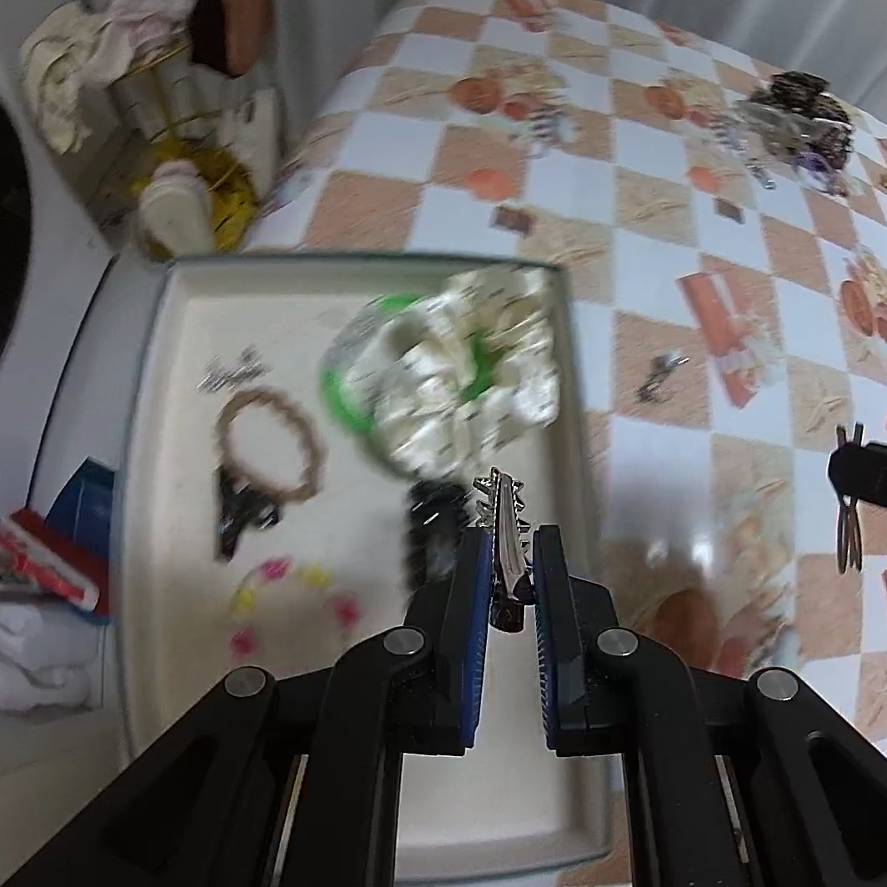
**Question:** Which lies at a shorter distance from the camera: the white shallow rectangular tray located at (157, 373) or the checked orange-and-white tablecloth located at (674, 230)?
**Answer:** The white shallow rectangular tray.

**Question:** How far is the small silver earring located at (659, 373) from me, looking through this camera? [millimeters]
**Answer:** Roughly 286 millimeters.

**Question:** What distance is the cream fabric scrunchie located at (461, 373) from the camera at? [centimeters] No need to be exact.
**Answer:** Roughly 23 centimeters.

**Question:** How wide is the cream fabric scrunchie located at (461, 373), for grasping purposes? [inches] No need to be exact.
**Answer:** Roughly 3 inches.

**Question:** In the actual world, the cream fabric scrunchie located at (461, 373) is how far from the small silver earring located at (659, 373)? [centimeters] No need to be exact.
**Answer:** Roughly 12 centimeters.

